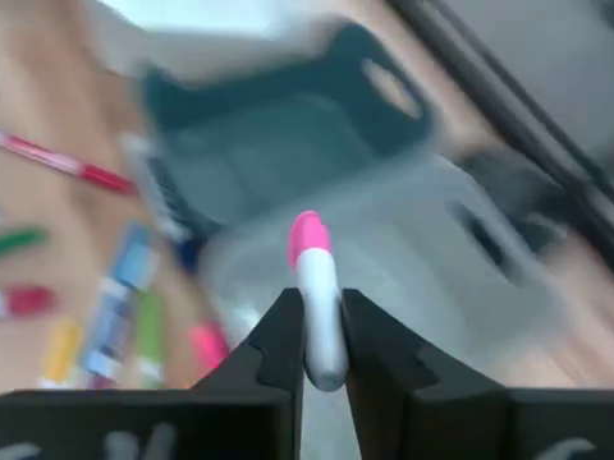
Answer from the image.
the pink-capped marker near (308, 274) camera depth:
10.9 cm
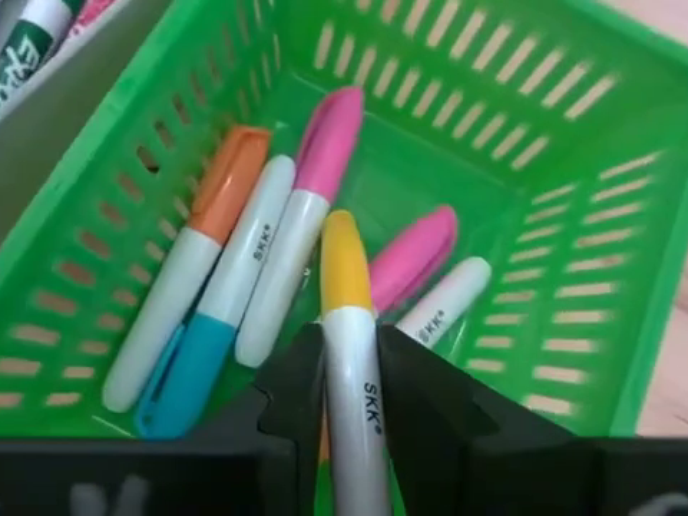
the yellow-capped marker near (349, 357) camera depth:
9.4 cm
